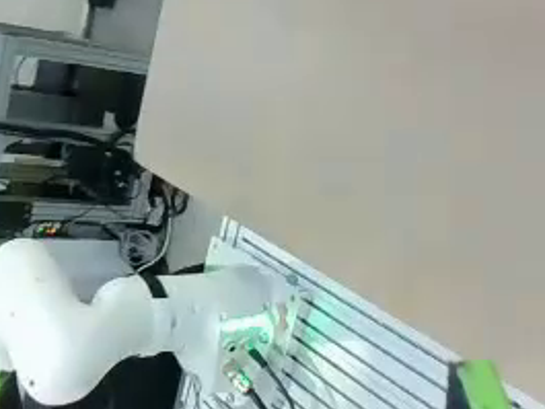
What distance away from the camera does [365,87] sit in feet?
2.588

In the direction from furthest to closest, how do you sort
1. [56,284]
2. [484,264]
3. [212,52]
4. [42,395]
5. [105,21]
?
[105,21] → [212,52] → [56,284] → [42,395] → [484,264]

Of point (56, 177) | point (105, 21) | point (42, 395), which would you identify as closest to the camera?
point (42, 395)

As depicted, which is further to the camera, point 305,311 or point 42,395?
point 305,311

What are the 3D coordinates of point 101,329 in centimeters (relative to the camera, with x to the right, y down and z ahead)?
(-21.6, 16.1, 92.2)

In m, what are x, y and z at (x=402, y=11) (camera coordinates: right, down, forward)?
(0.136, -0.199, 0.748)

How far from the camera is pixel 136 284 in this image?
39.76 inches

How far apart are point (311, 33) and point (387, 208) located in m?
0.237

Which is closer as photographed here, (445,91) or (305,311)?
(445,91)

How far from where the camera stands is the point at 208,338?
1.054 metres

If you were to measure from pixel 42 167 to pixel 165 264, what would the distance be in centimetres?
58.2

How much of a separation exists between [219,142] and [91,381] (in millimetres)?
356

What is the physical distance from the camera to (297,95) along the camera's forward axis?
87.5 cm

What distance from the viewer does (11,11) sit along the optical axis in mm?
3150

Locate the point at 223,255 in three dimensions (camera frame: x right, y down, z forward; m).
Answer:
(-0.079, 0.083, 1.200)

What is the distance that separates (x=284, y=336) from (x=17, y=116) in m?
1.580

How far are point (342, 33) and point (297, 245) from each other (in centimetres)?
24.8

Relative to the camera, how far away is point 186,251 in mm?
2630

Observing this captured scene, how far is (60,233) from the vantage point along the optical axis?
103.07 inches

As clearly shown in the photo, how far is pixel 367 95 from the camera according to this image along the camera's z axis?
0.785 m

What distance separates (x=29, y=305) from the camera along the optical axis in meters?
0.900

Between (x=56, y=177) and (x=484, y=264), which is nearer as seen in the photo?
(x=484, y=264)

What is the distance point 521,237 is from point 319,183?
27.1 centimetres
